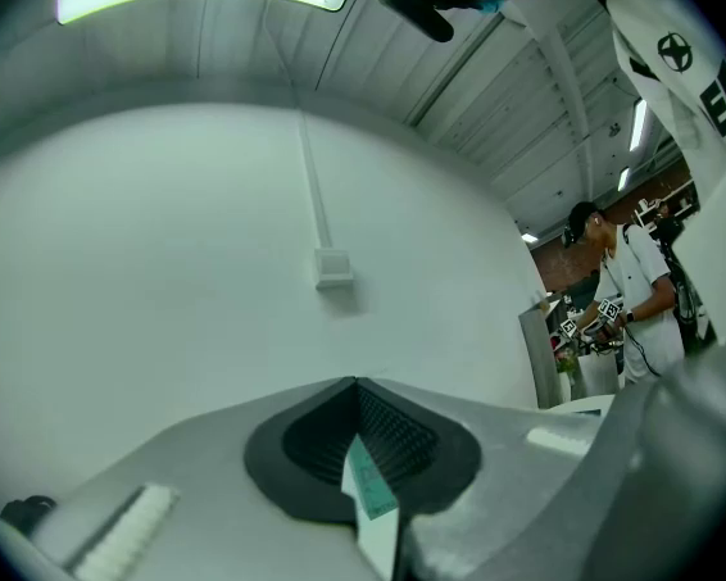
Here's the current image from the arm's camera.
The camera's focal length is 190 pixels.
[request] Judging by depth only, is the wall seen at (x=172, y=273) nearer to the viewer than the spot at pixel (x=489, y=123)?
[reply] yes
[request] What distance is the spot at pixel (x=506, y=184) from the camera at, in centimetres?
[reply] Somewhere near 203.2cm.
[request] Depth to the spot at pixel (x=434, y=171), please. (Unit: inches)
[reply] It's roughly 40.9in from the lens.
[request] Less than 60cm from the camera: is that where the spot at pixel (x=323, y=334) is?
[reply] yes
